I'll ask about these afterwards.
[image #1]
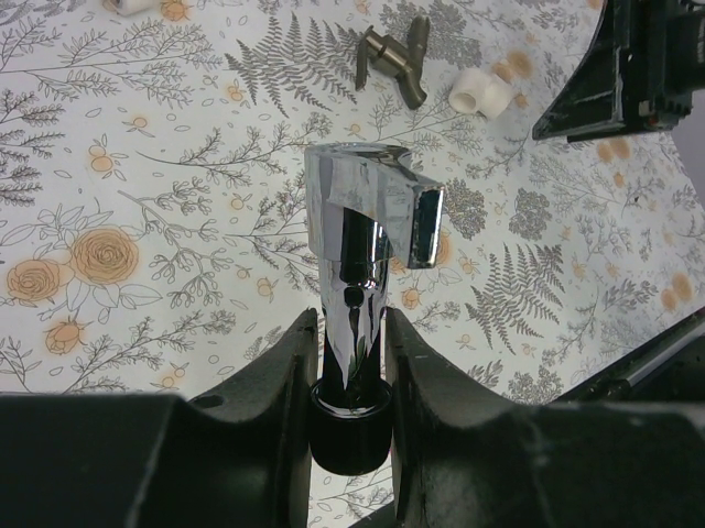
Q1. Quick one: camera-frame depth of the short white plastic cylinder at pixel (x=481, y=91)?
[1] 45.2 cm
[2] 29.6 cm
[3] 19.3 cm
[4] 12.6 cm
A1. [1]

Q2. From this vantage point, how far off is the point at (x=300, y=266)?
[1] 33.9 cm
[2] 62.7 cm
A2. [1]

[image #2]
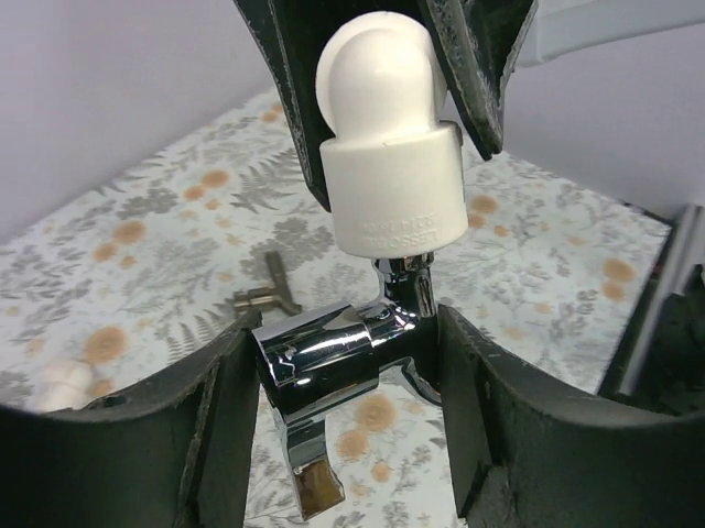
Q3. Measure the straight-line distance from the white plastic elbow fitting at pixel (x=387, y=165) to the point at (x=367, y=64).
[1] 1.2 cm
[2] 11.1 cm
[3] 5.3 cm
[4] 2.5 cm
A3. [4]

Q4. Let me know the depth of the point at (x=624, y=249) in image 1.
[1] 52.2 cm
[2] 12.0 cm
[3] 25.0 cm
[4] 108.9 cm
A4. [1]

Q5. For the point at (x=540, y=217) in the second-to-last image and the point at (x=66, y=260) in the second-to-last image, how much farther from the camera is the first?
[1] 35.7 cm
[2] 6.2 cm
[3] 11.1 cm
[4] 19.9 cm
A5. [4]

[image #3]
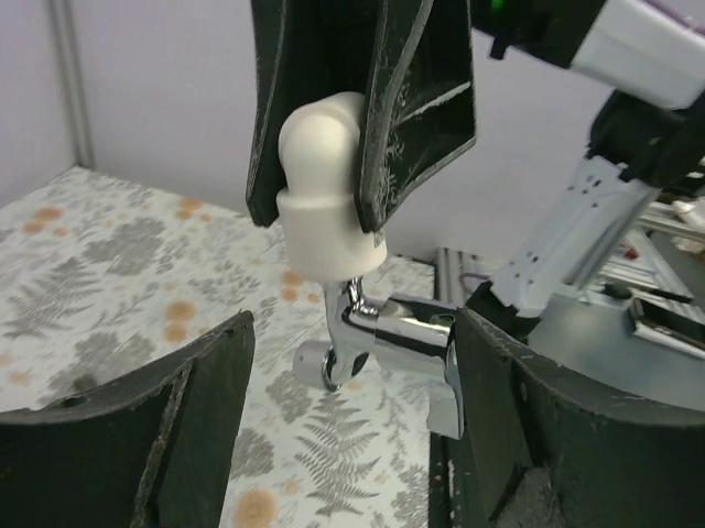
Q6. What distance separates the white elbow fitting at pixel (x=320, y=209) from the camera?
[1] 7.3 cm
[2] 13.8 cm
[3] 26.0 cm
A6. [2]

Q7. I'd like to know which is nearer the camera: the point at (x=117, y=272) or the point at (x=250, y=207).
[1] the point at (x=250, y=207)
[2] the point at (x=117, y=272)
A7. [1]

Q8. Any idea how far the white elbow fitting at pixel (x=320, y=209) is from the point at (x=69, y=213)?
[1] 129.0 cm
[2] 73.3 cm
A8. [2]

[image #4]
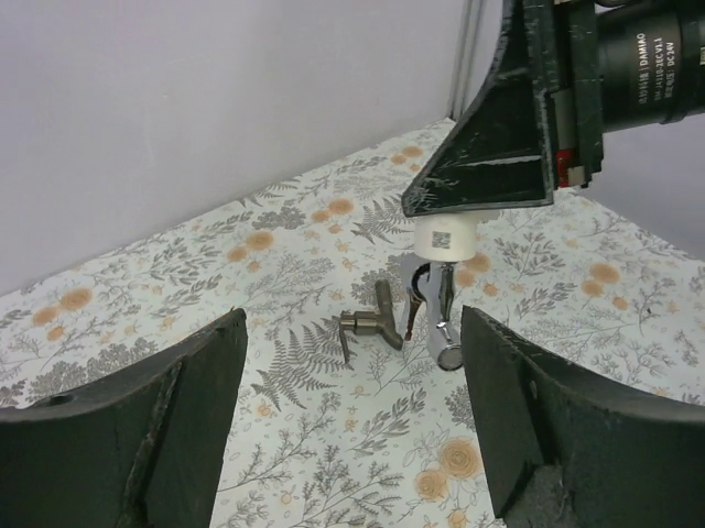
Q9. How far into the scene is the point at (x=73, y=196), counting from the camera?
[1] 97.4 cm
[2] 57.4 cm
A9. [2]

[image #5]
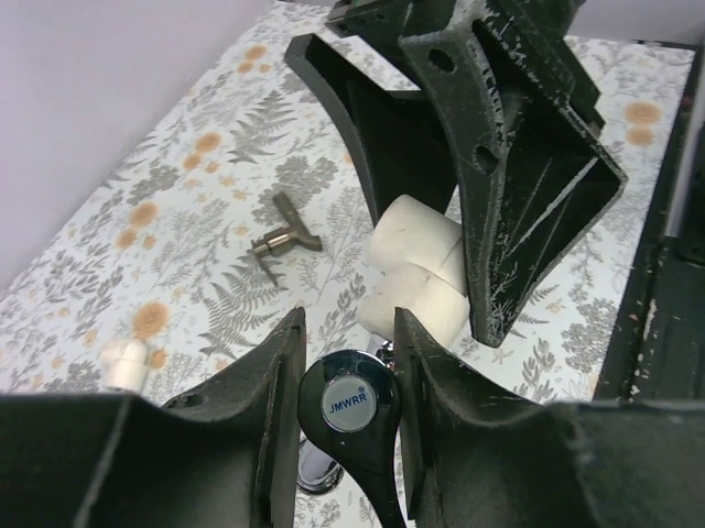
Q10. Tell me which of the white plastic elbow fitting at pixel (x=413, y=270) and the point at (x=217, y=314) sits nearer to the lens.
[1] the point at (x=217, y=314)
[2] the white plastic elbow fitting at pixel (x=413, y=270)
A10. [2]

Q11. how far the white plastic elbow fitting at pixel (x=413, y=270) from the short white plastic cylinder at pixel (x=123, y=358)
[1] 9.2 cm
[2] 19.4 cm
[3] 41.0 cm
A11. [3]

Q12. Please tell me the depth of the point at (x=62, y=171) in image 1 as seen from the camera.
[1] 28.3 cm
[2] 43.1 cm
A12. [1]

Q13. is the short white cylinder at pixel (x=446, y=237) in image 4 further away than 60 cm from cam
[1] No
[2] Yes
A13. [1]

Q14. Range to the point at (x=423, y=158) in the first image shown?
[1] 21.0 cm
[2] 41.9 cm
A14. [2]

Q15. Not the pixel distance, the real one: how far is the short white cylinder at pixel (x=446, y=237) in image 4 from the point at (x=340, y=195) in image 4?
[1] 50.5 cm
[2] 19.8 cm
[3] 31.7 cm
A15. [1]

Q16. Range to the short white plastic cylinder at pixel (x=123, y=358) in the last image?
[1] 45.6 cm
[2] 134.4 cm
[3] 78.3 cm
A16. [1]

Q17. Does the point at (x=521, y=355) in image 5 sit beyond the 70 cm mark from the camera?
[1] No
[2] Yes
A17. [1]

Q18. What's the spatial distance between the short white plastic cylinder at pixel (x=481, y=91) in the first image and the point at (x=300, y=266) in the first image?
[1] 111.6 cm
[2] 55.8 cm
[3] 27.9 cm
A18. [3]

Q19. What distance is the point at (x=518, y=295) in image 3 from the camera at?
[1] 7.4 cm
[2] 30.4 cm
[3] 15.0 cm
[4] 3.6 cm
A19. [2]

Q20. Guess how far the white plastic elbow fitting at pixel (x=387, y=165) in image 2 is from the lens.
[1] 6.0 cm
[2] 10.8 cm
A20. [2]

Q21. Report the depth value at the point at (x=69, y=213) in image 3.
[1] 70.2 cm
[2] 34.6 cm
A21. [1]

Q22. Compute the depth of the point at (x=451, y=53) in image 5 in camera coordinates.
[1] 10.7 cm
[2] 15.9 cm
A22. [1]

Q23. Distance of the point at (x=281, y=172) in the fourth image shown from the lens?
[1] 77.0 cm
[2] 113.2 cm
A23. [1]

